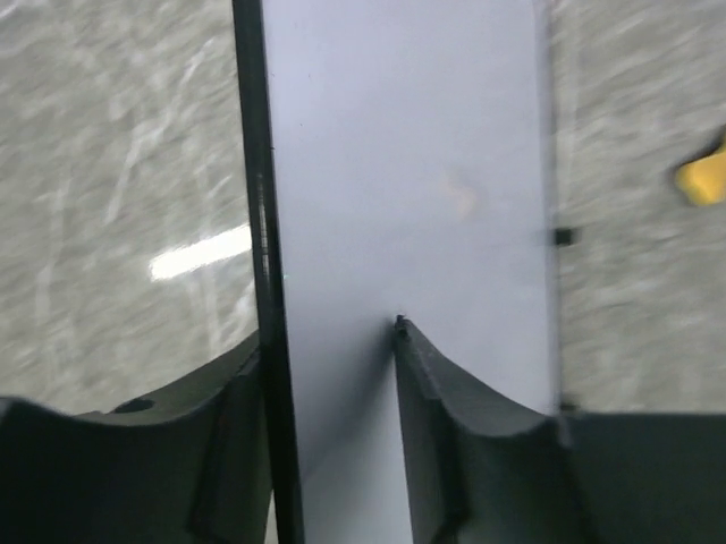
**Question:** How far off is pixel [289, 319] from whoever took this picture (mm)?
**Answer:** 122 mm

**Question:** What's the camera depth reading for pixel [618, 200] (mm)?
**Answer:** 362 mm

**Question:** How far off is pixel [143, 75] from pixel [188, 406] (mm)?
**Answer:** 364 mm

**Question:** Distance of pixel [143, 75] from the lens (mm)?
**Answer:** 354 mm

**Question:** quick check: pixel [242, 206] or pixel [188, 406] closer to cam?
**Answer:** pixel [188, 406]

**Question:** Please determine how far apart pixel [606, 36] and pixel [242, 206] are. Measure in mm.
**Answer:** 324 mm

